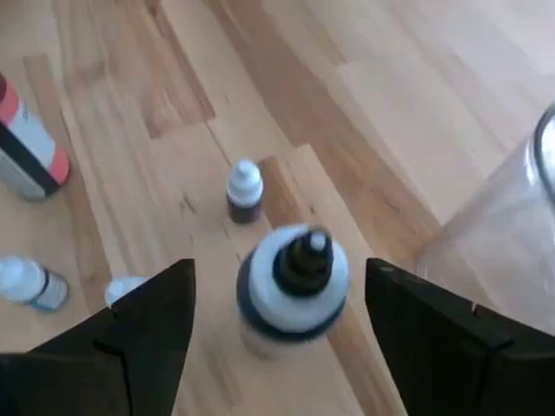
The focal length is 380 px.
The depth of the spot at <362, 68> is 25.9cm.
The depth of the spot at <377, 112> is 24.5cm.
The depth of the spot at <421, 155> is 23.5cm.
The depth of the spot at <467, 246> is 21.3cm.
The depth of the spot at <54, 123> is 21.9cm.
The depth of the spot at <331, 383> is 17.7cm.
